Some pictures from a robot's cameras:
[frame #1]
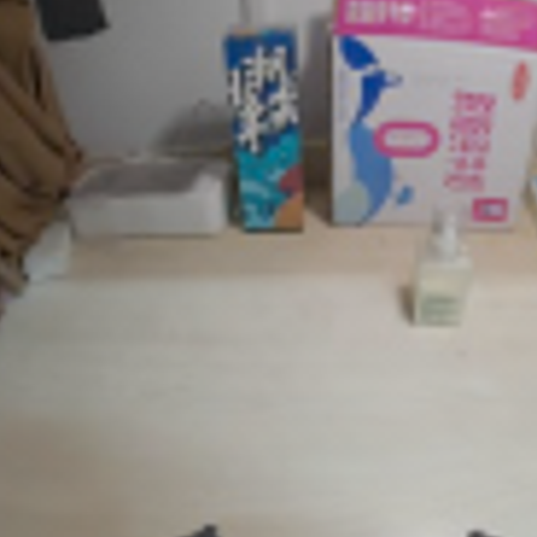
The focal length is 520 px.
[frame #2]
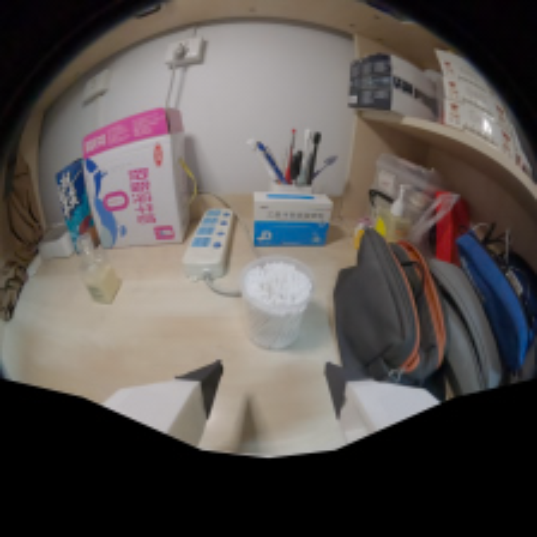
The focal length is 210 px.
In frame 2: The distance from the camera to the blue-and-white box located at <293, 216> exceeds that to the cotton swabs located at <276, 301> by 17.0cm.
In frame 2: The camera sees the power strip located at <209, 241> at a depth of 35.7cm.
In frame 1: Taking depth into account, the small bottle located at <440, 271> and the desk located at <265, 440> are 20.2cm apart.
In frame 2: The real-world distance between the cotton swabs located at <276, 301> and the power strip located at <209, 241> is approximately 20.7cm.
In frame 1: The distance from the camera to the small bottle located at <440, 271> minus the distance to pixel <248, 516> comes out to 9.7cm.
